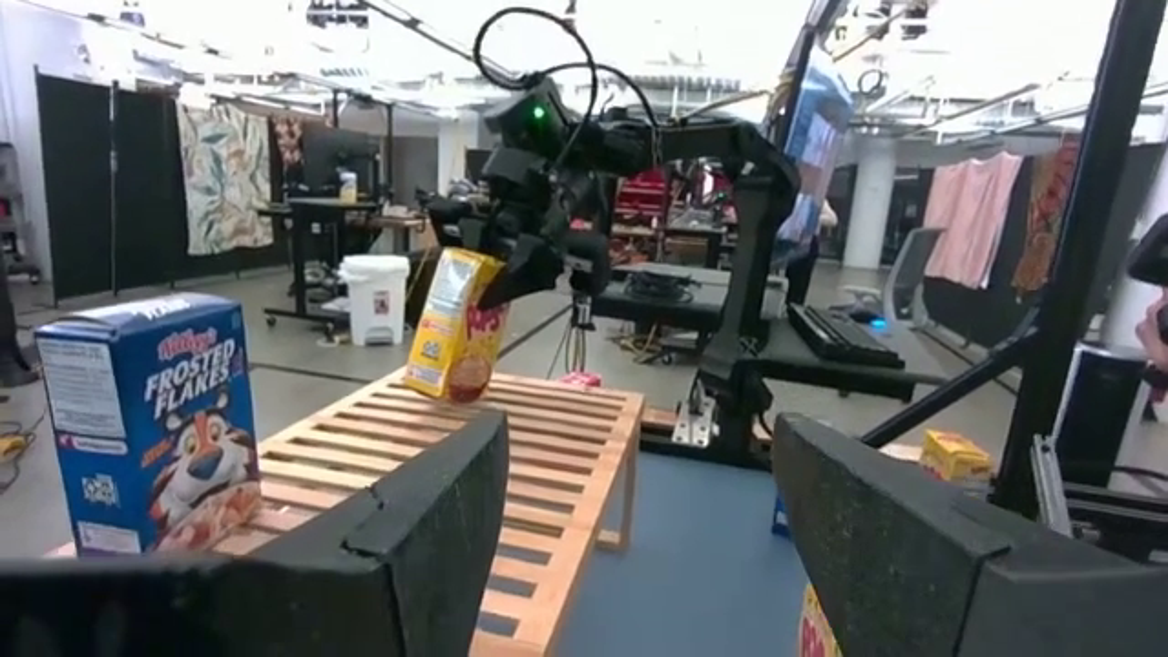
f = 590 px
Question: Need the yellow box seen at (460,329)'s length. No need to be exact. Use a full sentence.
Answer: Based on the photo, the length of the yellow box seen at (460,329) is estimated at 0.13 metres.

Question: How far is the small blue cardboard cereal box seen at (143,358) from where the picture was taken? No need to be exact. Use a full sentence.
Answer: From the viewpoint of this photo, the small blue cardboard cereal box seen at (143,358) is 0.26 metres away.

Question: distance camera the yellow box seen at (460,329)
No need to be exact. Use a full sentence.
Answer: The depth of the yellow box seen at (460,329) is 0.49 metres.

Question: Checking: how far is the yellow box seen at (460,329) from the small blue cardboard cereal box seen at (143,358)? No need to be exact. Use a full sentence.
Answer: Measured in 3D, the distance from the yellow box seen at (460,329) to the small blue cardboard cereal box seen at (143,358) is 0.25 metres.

